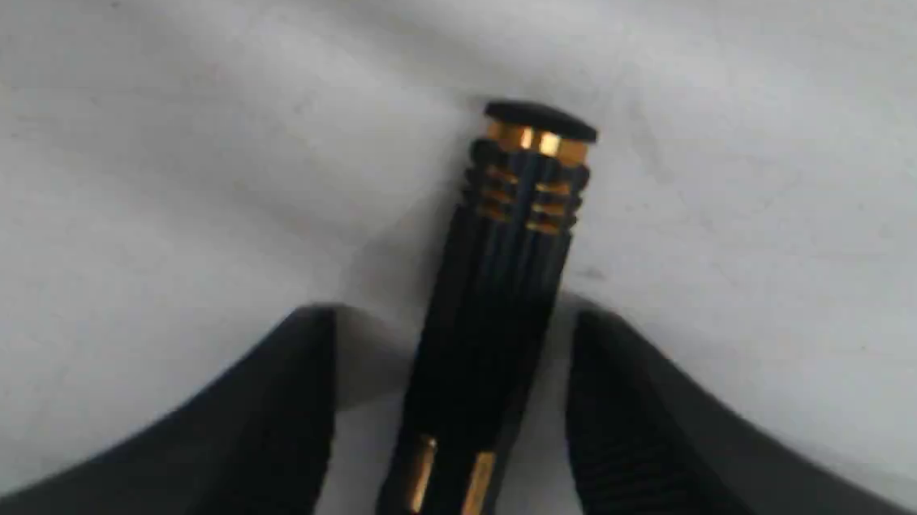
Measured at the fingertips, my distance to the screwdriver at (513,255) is twenty-six millimetres.
